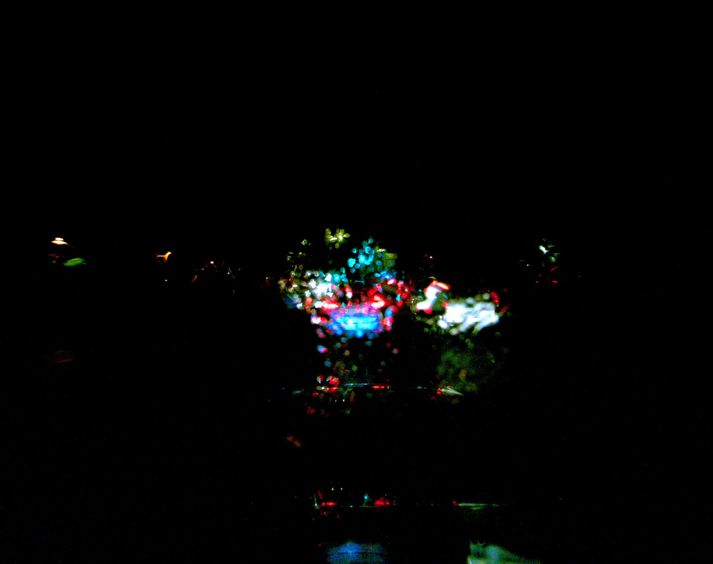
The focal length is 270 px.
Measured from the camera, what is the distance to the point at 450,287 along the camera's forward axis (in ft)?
22.7

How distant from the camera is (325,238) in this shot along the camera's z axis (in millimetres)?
17252

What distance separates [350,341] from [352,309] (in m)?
0.73

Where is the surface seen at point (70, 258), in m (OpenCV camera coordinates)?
(-10.90, -0.80, 10.01)

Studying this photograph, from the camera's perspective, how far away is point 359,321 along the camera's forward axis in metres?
6.20

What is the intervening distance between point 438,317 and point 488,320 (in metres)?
1.28

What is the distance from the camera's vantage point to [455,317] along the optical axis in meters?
6.90

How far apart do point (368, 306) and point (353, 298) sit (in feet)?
1.28

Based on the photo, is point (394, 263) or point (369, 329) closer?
point (369, 329)

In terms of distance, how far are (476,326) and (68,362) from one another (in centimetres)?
904

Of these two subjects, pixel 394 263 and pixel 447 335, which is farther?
pixel 394 263

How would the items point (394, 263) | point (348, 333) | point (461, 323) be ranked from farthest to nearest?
point (394, 263) > point (461, 323) > point (348, 333)

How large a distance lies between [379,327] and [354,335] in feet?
2.04

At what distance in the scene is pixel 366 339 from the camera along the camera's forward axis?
6116 mm

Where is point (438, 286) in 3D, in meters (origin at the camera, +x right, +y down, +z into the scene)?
(2.01, 0.16, 7.02)

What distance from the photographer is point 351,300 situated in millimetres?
6255

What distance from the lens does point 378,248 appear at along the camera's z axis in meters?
43.4

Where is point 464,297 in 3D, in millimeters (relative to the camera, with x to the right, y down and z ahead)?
(2678, 447, 6917)

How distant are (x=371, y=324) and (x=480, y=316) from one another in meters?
2.92

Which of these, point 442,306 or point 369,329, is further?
point 442,306

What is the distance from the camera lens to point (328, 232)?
1722 cm

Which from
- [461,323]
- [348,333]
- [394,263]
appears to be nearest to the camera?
[348,333]

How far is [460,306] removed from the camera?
692cm
